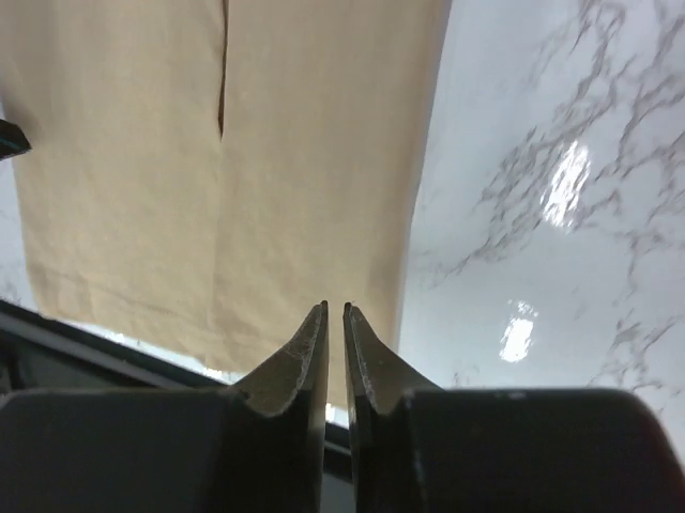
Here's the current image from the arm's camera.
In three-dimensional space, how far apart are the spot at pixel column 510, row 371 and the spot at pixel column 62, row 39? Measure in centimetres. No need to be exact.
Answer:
26 centimetres.
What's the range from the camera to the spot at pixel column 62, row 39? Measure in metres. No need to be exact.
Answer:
0.20 metres.
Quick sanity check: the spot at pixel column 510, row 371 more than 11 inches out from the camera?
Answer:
No.
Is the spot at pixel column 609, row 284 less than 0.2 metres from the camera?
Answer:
Yes.
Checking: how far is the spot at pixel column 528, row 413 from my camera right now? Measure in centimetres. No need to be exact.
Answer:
3 centimetres.
